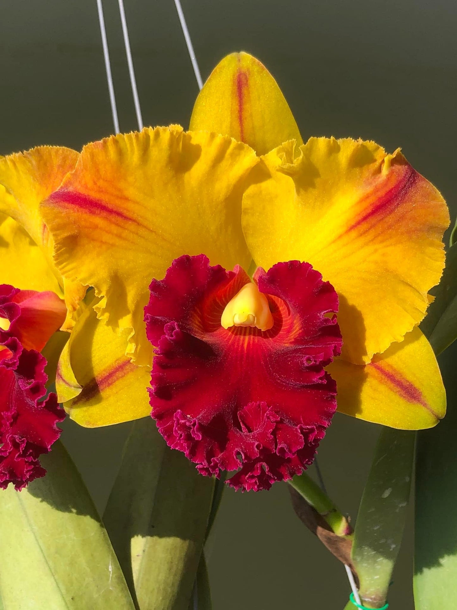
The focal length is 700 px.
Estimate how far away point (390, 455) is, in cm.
25.6
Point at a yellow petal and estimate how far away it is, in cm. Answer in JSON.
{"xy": [148, 216], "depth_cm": 21.8}
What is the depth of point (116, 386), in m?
0.232
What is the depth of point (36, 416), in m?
0.228
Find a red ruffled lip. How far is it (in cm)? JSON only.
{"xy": [243, 369], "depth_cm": 22.7}
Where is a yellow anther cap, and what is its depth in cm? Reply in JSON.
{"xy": [248, 310], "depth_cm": 22.8}
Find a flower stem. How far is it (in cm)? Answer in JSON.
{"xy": [321, 504], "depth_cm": 26.8}
